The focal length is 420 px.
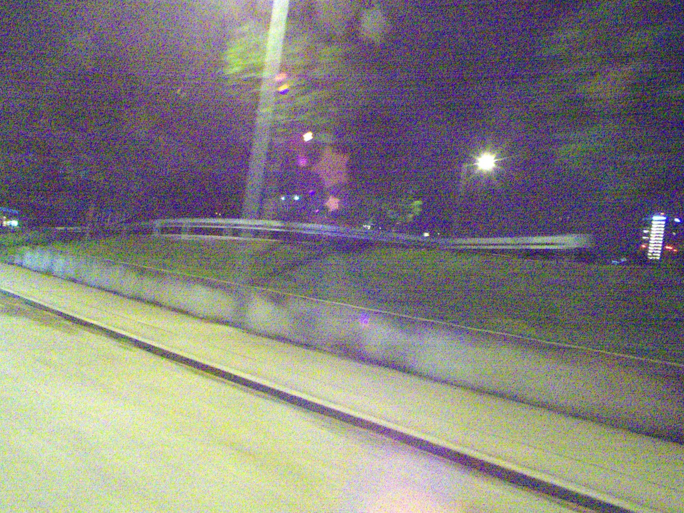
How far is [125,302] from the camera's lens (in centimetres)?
1085

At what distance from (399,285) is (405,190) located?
2835 cm

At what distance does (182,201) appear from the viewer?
37.1 m

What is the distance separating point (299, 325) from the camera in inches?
328

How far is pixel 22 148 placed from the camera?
22.1 m

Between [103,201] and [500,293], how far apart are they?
4735 centimetres

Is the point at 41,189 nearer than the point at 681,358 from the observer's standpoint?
No

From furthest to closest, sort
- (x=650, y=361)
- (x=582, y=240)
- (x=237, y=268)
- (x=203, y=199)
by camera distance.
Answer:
1. (x=203, y=199)
2. (x=237, y=268)
3. (x=582, y=240)
4. (x=650, y=361)

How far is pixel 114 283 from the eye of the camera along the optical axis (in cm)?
1231

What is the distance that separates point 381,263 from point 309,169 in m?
4.15

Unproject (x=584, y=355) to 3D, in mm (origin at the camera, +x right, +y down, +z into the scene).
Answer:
(3307, 1309, 5824)

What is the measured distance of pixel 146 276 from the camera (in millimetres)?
11359

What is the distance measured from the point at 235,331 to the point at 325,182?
35.7 m

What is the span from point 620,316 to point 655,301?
1049mm

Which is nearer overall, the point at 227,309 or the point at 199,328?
the point at 199,328

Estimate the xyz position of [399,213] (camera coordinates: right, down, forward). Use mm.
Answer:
(4967, -3552, 36583)

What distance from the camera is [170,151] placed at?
52253mm

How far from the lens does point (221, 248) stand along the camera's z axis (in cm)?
1274

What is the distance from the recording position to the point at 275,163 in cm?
1184

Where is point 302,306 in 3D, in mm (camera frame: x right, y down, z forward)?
(-806, 967, 8362)

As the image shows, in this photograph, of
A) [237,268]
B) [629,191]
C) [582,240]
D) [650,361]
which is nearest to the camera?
[650,361]

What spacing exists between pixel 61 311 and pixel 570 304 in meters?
9.90

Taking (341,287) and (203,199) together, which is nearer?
(341,287)
